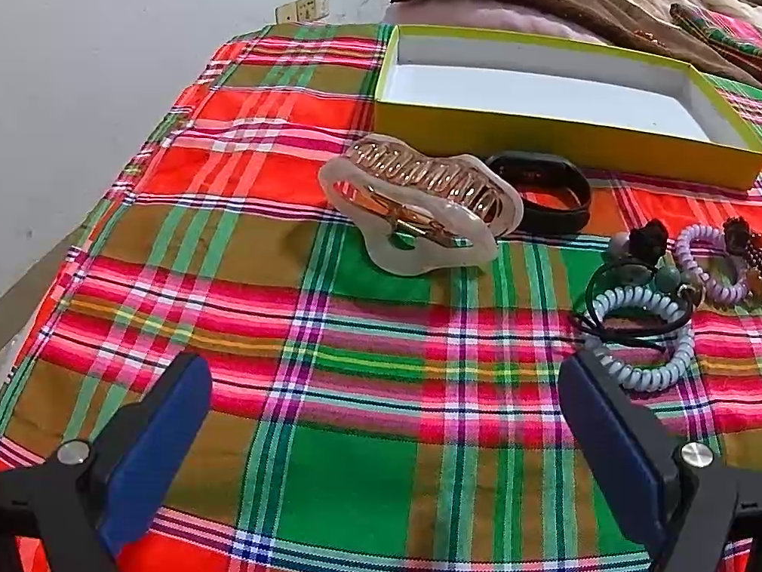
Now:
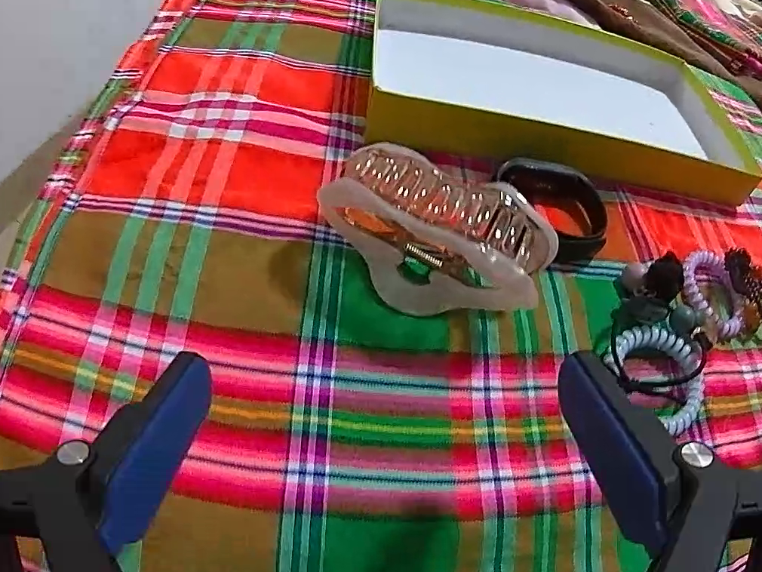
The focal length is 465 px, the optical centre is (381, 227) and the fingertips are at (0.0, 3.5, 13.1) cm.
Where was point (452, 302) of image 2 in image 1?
[433, 263]
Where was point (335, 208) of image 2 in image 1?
[333, 186]
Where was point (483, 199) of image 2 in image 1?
[449, 167]
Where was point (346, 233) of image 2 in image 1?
[347, 212]
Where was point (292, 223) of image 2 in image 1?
[305, 208]
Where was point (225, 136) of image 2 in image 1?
[257, 148]
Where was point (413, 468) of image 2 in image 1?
[384, 394]
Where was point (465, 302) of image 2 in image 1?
[445, 262]
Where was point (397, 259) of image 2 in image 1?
[388, 230]
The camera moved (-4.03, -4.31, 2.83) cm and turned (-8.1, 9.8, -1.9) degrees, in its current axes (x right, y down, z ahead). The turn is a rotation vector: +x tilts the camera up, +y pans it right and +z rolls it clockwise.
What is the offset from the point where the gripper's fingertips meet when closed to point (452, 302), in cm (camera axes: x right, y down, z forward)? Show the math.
Same point in image 1: (433, 263)
Lens distortion: small
Corrected for the turn = (433, 263) rotated by (8.1, -9.8, 1.9) degrees = (353, 197)
Parallax in y = 197 - 302 = -105 px
Pixels from centre = 197 - 227 = -30 px
Depth = (focal length · move down - pixels from centre · move ahead) / parallax = (465 · (-4.31) - (-30) · 2.83) / (-105) = (-2004.15 - (-84.9)) / (-105) = -1919.25 / (-105) = 18.3 cm
Right of the camera = (x - centre x) · depth / focal length = (452 - 381) · 18.3 / 465 = 2.8 cm
Down from the camera = (y - centre y) · depth / focal length = (302 - 227) · 18.3 / 465 = 3.0 cm
Offset = (right, down, depth) - fingertips = (2.8, 3.0, 18.3) - (0.0, 3.5, 13.1) = (2.8, -0.5, 5.2) cm
If I closed now, would that point be between the fingertips? no
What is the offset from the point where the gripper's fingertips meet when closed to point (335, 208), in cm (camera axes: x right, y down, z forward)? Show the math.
Same point in image 1: (333, 186)
Lens distortion: small
Corrected for the turn = (333, 186) rotated by (8.1, -9.8, 1.9) degrees = (251, 113)
Parallax in y = 113 - 208 = -95 px
Pixels from centre = 113 - 227 = -114 px
Depth = (focal length · move down - pixels from centre · move ahead) / parallax = (465 · (-4.31) - (-114) · 2.83) / (-95) = (-2004.15 - (-322.62)) / (-95) = -1681.53 / (-95) = 17.7 cm
Right of the camera = (x - centre x) · depth / focal length = (335 - 381) · 17.7 / 465 = -1.8 cm
Down from the camera = (y - centre y) · depth / focal length = (208 - 227) · 17.7 / 465 = -0.7 cm
Offset = (right, down, depth) - fingertips = (-1.8, -0.7, 17.7) - (0.0, 3.5, 13.1) = (-1.8, -4.2, 4.6) cm
If I closed now, would that point be between the fingertips? no
